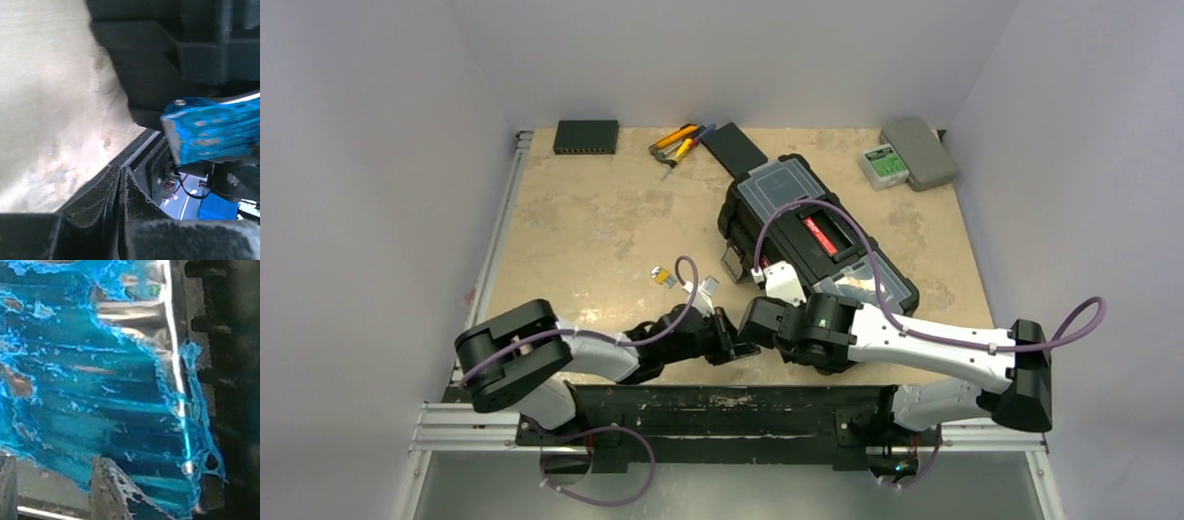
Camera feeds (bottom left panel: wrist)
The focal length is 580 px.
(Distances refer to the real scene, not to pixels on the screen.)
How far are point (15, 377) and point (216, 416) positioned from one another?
59 mm

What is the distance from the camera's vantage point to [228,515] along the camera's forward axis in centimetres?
14.7

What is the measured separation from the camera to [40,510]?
0.301 m

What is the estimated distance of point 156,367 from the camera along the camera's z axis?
0.132 meters

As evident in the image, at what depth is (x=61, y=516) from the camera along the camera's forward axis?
30.6cm

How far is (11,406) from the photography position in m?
0.171

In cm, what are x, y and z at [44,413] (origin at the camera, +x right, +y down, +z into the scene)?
(-2.4, 0.6, 16.2)

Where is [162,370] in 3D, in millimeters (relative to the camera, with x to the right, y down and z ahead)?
(7, -4, 132)

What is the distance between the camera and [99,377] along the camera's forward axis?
0.143 m

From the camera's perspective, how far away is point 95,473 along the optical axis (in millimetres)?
129

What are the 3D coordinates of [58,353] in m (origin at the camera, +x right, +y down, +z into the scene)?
(-0.019, -0.010, 0.148)

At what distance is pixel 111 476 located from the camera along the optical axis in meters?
0.125

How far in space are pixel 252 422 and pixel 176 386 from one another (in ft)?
0.059

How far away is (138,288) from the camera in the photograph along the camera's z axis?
4.97 inches
